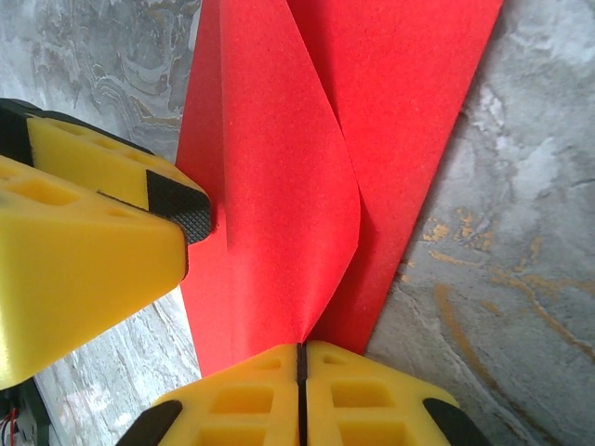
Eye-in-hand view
farther object (pixel (x=262, y=378) | pixel (x=121, y=124)): pixel (x=121, y=124)
pixel (x=535, y=359) → pixel (x=344, y=230) length: 4.2 centimetres
distance pixel (x=496, y=342) to pixel (x=385, y=180): 3.7 centimetres
pixel (x=496, y=342) camera distance: 6.6 centimetres
pixel (x=499, y=200) z distance from camera: 6.4 centimetres
